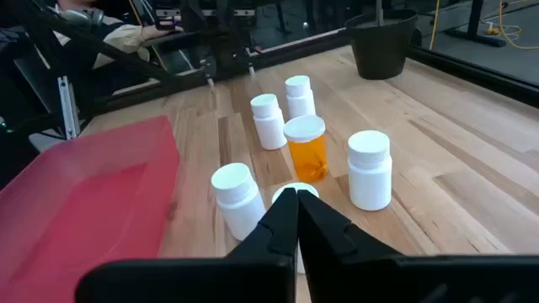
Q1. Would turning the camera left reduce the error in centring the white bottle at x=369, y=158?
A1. no

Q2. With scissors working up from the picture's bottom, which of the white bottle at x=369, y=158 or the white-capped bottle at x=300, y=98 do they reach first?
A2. the white bottle

